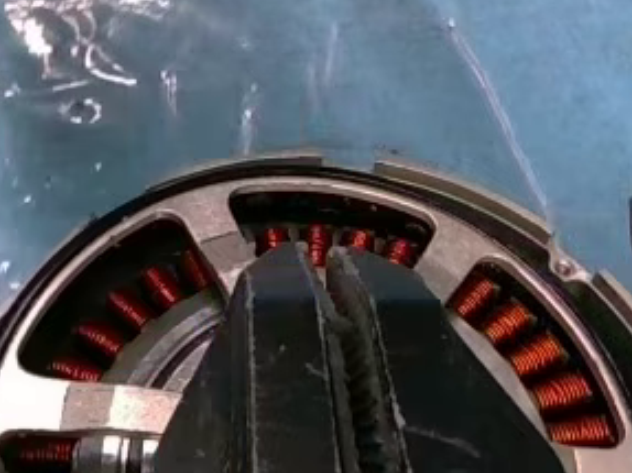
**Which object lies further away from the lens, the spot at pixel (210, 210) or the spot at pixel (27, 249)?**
the spot at pixel (27, 249)

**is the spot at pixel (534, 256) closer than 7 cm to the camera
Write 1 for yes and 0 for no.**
0

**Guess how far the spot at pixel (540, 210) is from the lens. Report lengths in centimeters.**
about 17.2 cm

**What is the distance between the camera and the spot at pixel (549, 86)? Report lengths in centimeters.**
about 19.3 cm

